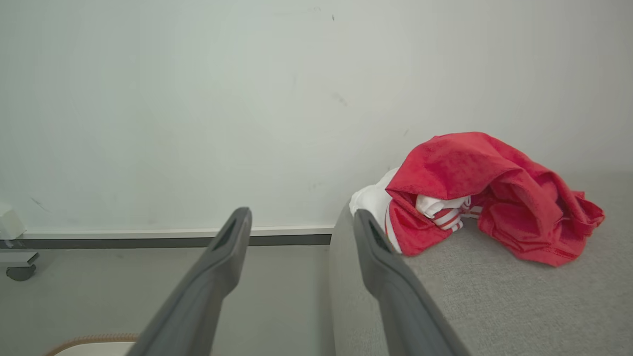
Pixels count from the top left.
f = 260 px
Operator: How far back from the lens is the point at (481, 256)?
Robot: 10.5 in
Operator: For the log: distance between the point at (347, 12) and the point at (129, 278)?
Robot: 33.6 in
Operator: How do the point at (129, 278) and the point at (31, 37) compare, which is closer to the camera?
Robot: The point at (31, 37)
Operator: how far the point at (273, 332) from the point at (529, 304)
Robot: 19.5 in
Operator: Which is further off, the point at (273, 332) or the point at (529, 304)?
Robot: The point at (273, 332)
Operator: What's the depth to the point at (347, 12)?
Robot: 21.1 in
